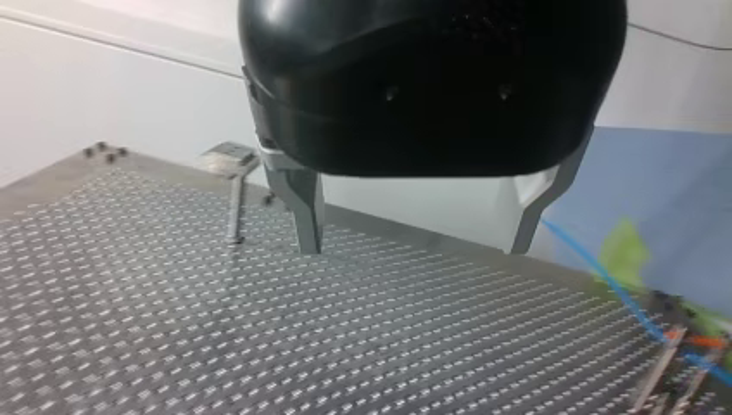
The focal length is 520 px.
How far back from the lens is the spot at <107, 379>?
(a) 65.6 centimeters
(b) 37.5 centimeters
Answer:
b
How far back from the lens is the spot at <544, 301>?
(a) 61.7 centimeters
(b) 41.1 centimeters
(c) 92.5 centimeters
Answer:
a
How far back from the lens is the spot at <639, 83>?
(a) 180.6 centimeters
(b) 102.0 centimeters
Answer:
b
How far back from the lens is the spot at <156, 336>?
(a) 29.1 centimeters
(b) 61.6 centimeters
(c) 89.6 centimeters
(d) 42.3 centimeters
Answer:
d
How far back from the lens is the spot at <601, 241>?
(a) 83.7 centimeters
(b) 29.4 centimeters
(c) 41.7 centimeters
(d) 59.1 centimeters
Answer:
a
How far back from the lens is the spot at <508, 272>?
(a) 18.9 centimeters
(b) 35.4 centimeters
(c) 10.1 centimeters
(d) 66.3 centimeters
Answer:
d
